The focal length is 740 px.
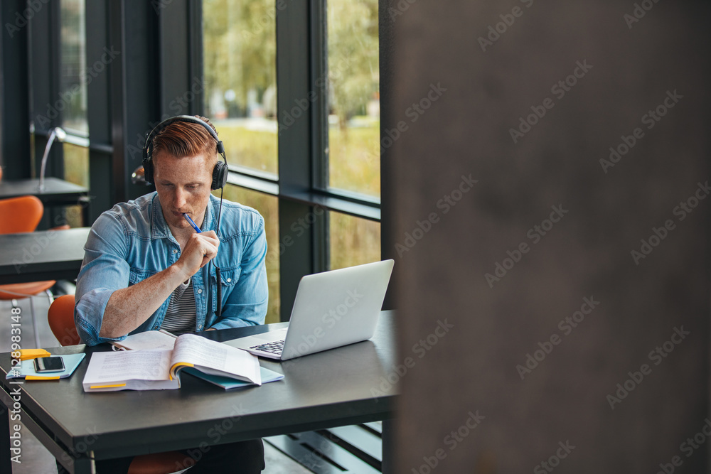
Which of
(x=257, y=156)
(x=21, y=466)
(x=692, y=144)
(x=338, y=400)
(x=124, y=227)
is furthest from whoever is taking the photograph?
(x=257, y=156)

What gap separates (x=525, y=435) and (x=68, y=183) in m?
5.43

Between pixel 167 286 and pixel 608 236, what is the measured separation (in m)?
1.51

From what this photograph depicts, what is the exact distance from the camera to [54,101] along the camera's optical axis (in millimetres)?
7656

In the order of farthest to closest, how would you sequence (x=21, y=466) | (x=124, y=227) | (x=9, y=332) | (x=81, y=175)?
(x=81, y=175)
(x=9, y=332)
(x=21, y=466)
(x=124, y=227)

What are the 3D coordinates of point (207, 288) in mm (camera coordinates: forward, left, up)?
(2045, 407, -141)

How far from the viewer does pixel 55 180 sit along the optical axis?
5590 millimetres

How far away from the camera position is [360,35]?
2.97m

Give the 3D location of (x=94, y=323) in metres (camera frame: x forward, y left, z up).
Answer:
(1.75, 0.61, -0.20)

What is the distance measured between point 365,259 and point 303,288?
1.54 meters

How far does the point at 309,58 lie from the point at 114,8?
6.43 ft

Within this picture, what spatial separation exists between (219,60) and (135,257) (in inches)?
99.3

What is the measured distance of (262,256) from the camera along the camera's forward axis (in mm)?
2150

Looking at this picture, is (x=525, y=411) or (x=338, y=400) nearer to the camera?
(x=525, y=411)

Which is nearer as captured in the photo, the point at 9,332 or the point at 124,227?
the point at 124,227

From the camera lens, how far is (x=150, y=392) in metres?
1.39

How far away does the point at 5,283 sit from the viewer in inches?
110

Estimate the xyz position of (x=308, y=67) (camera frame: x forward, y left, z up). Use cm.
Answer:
(334, 21, 77)

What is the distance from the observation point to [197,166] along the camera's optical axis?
1985 mm

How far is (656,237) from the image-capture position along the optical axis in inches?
17.0

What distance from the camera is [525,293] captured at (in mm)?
395

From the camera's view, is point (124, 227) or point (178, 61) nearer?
point (124, 227)

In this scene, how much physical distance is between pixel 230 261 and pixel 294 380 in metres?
0.67
